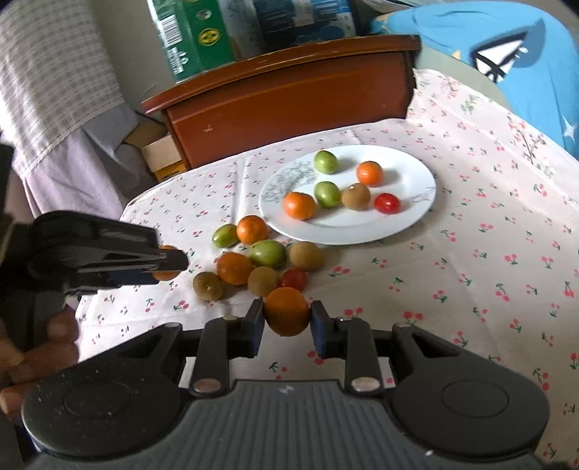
Nudge the orange located at <298, 204> a little leftward in the picture: are the red tomato located at <387, 203> and the orange located at <298, 204> then further apart or closer together?
further apart
If this photo were printed on thin paper and viewed from the printed side, on which side would the plate located at <409, 180> be: right or left?
right
